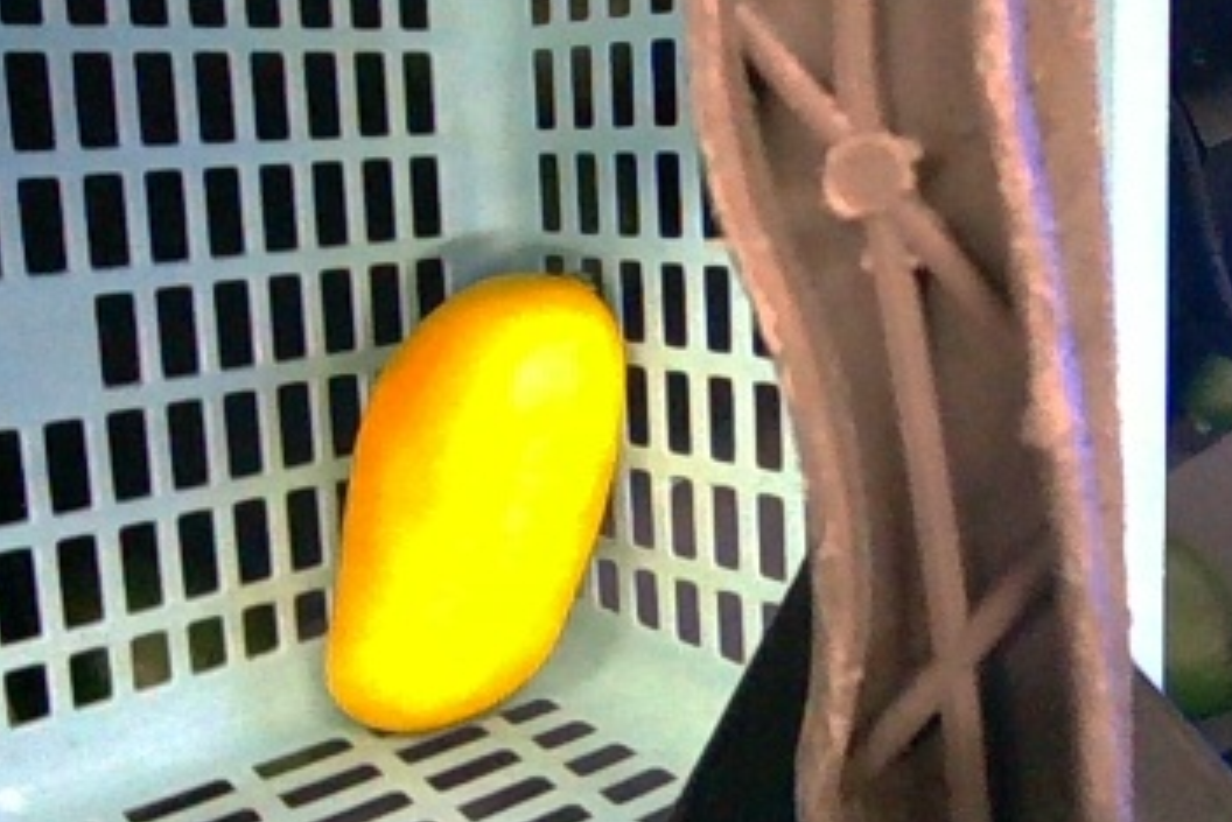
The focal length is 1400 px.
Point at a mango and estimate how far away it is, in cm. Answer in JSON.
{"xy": [477, 501], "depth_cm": 32.0}
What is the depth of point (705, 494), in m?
0.329
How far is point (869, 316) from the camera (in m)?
0.072
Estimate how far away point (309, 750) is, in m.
0.331
